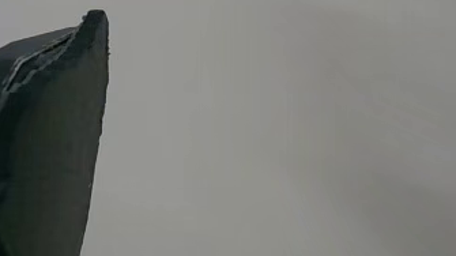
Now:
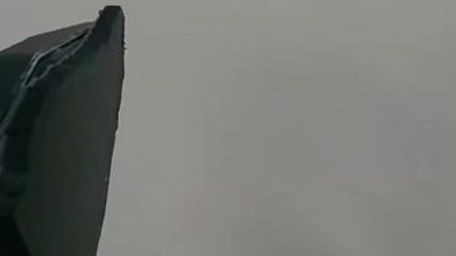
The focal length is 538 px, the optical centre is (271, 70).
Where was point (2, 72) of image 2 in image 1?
on the gripper
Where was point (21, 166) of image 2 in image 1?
on the gripper
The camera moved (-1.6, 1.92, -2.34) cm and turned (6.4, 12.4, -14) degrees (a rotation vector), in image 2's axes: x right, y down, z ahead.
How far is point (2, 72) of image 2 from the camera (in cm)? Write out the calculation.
In image 1: it moves with the camera, so can't triangulate
Depth by eye ~ 6.8 cm
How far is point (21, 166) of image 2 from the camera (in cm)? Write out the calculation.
In image 1: it moves with the camera, so can't triangulate
Depth by eye ~ 5.8 cm
